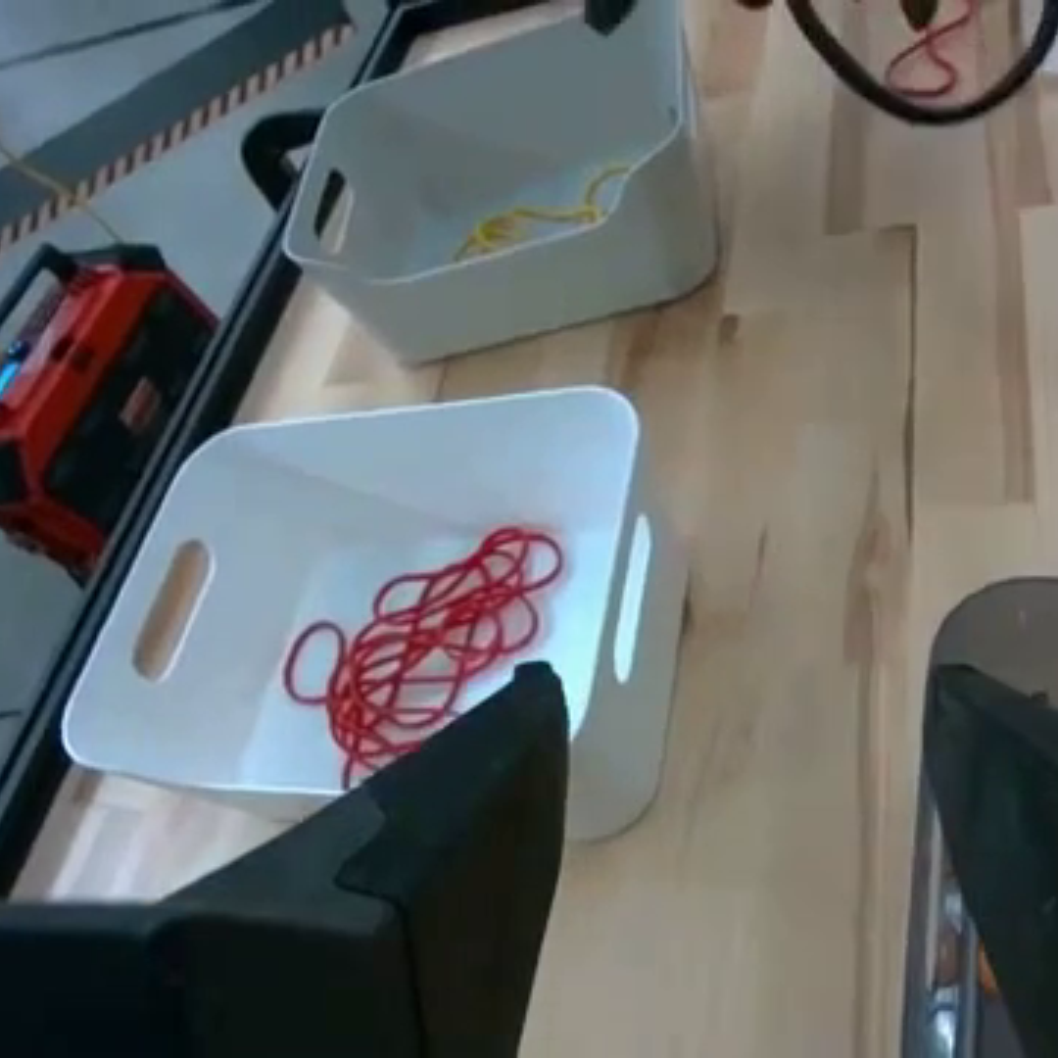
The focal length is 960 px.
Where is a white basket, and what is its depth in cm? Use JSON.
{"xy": [483, 133], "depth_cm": 51.7}
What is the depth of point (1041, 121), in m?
0.438
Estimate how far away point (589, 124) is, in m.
0.509
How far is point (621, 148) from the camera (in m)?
0.516
